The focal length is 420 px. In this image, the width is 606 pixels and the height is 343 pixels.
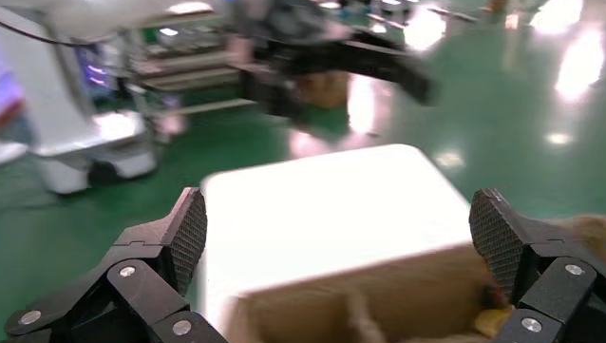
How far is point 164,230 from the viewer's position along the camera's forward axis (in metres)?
0.12

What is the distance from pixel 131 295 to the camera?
9.0 cm

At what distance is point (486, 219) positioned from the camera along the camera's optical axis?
0.14 metres

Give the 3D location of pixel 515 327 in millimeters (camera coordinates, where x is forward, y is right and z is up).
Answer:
(77, 40, -29)

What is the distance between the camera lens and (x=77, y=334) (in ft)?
0.29

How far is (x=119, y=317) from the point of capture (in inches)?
3.78

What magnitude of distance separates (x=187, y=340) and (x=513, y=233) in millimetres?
91

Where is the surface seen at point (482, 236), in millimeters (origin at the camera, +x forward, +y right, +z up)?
(138, 61, -22)

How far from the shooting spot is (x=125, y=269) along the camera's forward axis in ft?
0.33

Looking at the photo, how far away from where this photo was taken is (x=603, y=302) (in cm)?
9.4

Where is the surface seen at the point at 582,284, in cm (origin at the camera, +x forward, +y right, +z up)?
(9.0, 6.2, -2.5)

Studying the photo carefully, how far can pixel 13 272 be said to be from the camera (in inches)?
61.02

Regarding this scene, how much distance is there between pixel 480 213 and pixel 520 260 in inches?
1.22

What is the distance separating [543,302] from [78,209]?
2.07 m

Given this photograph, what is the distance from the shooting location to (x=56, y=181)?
1.88 metres
